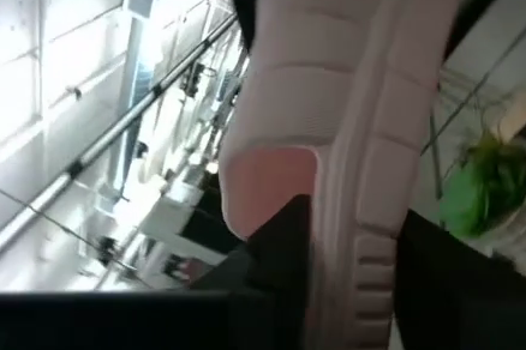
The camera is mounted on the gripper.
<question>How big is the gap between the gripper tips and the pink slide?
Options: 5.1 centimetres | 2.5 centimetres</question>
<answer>2.5 centimetres</answer>
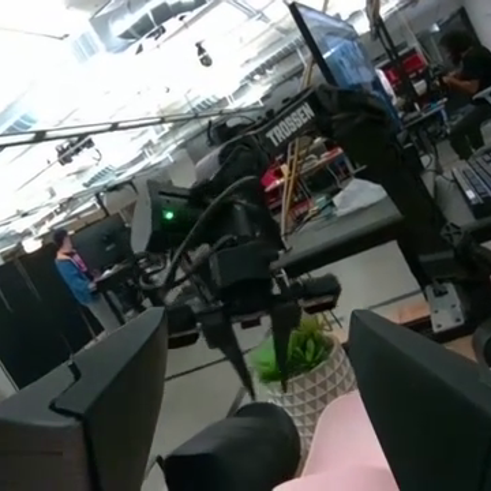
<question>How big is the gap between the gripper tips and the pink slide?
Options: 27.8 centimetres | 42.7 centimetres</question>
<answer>27.8 centimetres</answer>
